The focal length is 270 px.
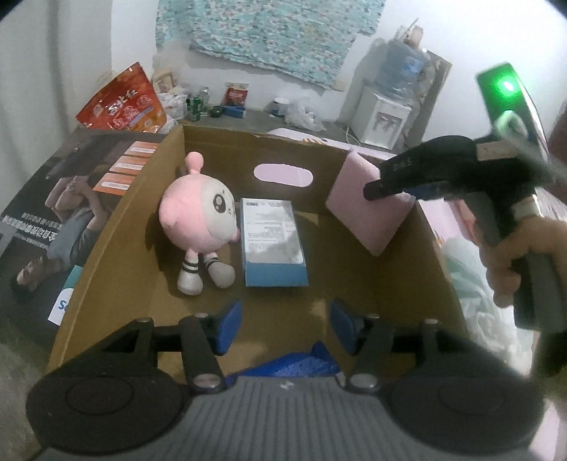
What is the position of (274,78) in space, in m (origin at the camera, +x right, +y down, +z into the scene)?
(-0.073, -1.069, 1.516)

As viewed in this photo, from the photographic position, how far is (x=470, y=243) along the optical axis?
262 mm

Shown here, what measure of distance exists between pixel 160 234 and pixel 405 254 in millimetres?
266

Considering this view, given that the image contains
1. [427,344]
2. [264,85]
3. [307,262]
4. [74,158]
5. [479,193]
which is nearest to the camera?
[427,344]

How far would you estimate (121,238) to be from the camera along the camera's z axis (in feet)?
0.605

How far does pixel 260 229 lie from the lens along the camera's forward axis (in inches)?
12.67

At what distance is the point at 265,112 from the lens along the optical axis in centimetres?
166.4

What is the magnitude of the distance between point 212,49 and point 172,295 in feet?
5.505

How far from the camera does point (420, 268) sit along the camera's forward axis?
0.234 metres

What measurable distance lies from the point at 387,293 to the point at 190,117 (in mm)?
1601

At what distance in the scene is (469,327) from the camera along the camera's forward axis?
0.195 metres

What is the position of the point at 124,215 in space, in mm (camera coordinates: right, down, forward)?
(-132, -20, 187)

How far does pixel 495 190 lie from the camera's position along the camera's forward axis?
0.133 meters

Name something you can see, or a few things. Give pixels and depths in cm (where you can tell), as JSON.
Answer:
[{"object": "dark printed carton", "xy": [53, 199]}, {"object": "sponge", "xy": [361, 216], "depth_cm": 28.0}, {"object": "pink plush toy", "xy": [198, 220], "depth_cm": 24.6}, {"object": "blue-and-white packet", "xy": [271, 241], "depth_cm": 31.4}, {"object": "brown cardboard box", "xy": [156, 199], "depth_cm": 24.6}]

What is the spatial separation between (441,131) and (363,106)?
26.40 inches

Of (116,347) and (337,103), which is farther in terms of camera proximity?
(337,103)

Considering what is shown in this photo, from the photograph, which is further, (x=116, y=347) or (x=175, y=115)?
(x=175, y=115)

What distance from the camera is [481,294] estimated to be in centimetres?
21.1
